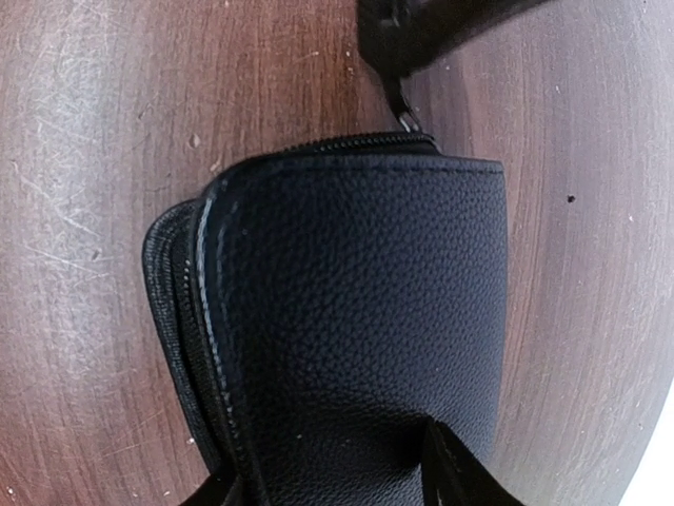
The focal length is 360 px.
Guess how far point <435, 249> is from the lens.
Approximately 8.7 cm.
Depth reading at point <87, 367>?
Approximately 8.3 cm.
So how far away from us is point <280, 439> in this picture?
Approximately 6.4 cm.
How much farther than point <183, 484> is point <642, 229> from the camera?
Approximately 9.6 cm.
